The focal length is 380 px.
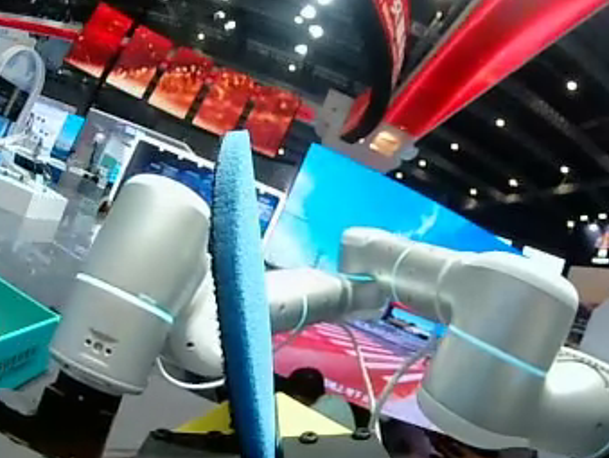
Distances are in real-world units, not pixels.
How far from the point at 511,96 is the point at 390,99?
2139mm

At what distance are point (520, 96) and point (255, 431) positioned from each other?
6749 millimetres

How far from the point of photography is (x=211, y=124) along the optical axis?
268.34 inches

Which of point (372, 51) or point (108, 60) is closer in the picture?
point (372, 51)

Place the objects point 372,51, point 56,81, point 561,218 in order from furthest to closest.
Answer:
point 561,218 → point 56,81 → point 372,51

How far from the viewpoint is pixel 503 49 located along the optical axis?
12.907 feet

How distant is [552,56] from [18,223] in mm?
7675

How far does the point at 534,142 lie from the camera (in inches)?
235.73

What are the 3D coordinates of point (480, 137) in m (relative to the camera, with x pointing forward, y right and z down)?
(6.621, 3.384, -1.790)

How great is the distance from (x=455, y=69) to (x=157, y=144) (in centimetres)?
509.9

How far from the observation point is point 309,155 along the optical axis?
93.47 inches

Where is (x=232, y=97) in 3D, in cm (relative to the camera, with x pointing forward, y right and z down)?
(693.8, -134.5, -253.9)

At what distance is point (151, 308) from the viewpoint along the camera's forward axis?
290mm

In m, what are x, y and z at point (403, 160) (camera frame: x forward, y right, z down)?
(7.491, 2.008, -1.398)

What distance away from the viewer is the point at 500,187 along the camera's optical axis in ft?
24.563

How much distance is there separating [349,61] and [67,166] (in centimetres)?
511.5

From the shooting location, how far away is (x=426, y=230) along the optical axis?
2.350 meters

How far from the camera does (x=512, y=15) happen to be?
3400mm

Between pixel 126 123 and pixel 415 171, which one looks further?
pixel 415 171

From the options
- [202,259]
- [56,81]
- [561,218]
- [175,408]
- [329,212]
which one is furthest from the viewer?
[561,218]

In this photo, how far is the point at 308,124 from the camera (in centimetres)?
734.1

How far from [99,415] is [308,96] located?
759.6 cm
